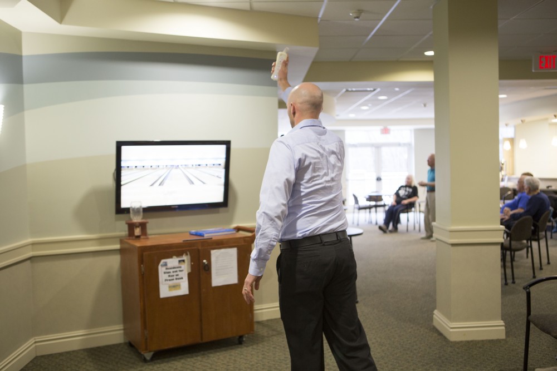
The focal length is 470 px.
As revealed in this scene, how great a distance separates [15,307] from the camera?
364cm

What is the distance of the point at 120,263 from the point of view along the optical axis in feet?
13.8

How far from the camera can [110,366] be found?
3676 millimetres

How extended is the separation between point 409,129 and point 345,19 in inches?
476

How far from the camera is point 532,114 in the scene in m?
10.8

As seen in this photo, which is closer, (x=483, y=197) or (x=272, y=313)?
(x=483, y=197)

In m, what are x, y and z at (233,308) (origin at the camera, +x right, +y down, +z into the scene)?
(-0.39, 1.06, 4.04)

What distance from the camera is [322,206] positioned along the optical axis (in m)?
2.41

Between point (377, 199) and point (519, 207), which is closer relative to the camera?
point (519, 207)

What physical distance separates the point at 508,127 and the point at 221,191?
11.5 metres

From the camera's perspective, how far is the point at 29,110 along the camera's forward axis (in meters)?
3.88

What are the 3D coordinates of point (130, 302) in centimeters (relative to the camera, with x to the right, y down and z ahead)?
(-124, 98, 395)

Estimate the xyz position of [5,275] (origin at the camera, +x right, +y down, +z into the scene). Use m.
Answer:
(-2.03, 0.67, 3.50)

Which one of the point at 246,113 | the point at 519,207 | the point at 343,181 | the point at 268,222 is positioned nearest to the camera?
the point at 268,222

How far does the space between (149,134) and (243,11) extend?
4.70ft

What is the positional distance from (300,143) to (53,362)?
2869 mm

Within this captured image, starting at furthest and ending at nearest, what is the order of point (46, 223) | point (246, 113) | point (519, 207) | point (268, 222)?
1. point (519, 207)
2. point (246, 113)
3. point (46, 223)
4. point (268, 222)

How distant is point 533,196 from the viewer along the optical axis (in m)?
6.71

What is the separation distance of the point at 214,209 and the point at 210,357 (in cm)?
141

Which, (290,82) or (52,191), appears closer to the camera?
(52,191)

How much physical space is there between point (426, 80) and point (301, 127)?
5.33 metres

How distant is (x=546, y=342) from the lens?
3.91 meters

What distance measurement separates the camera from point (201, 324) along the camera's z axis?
3.90 meters
